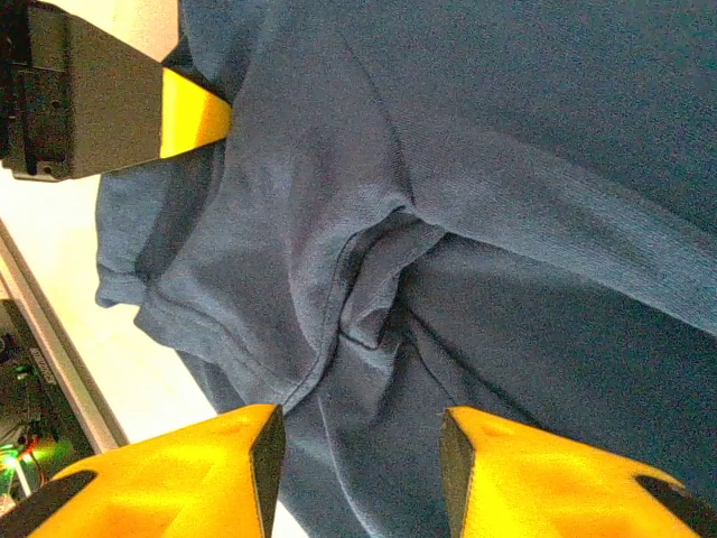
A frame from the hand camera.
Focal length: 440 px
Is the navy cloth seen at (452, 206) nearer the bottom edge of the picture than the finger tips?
No.
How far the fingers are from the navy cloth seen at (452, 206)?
6.7 cm.
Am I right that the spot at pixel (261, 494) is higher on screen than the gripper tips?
No.
